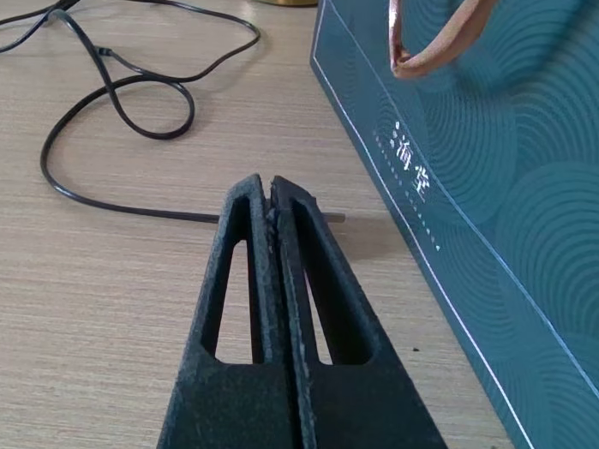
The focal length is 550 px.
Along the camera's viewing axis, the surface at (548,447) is 8.9 in out.
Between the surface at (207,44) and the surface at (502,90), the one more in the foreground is the surface at (502,90).
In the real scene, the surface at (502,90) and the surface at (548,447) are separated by 5.4 in, point to point.
